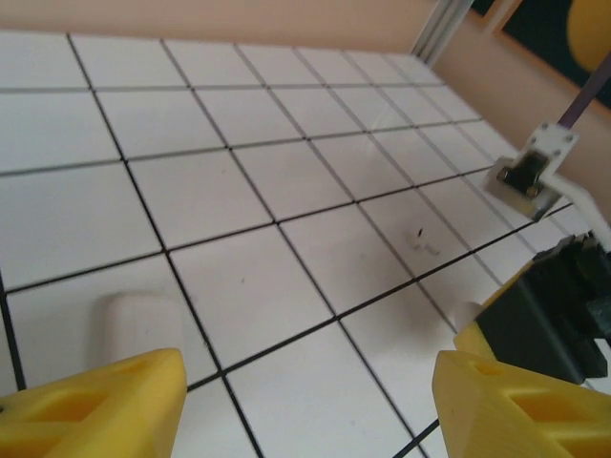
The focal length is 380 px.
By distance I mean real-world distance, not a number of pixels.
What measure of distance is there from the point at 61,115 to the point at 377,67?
0.49 meters

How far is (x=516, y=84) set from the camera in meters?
0.66

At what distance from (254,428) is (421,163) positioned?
1.256ft

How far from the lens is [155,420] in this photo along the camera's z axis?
7.8cm

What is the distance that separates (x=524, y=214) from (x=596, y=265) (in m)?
0.05

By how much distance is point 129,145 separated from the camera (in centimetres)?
33.5

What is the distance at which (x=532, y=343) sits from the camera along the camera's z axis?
0.657 feet

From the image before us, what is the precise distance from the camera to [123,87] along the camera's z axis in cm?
38.2

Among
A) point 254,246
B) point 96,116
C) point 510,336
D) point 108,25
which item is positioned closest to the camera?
point 510,336

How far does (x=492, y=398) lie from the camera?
6.8 centimetres

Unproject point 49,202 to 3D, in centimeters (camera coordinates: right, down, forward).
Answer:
(-18.6, -2.1, 27.3)

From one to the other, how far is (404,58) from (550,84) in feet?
0.82

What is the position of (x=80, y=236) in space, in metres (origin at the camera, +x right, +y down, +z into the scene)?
(-0.159, 0.004, 0.266)

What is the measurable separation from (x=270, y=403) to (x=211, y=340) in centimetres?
5.6

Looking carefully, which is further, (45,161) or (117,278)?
(45,161)

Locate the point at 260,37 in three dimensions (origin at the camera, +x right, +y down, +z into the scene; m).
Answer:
(-0.063, -0.282, 0.547)

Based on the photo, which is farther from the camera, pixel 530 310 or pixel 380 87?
pixel 380 87

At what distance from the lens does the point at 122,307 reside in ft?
0.77

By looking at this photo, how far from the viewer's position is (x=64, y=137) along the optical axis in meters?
0.32

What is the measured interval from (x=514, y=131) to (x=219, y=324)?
0.65m

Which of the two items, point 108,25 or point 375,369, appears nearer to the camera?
point 375,369

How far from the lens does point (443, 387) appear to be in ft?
0.28

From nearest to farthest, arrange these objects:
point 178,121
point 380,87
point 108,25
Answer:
point 178,121
point 108,25
point 380,87
